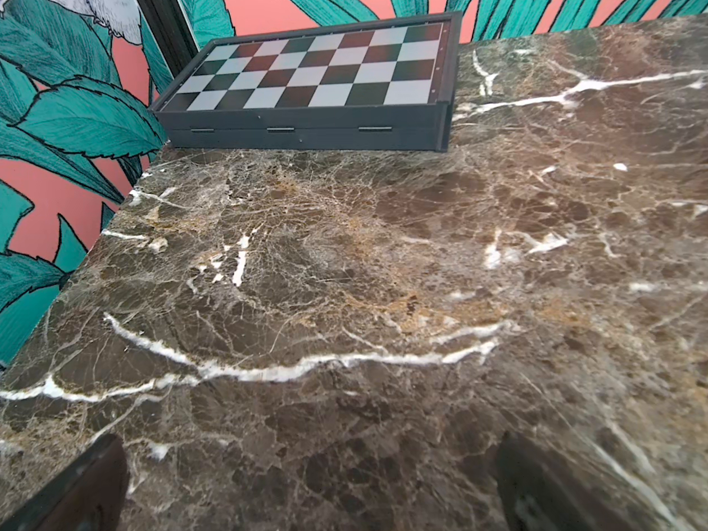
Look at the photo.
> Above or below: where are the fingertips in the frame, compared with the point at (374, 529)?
Above.
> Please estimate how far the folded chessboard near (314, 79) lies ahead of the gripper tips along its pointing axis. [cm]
25.7 cm.
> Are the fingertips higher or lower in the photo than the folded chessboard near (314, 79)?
Lower.
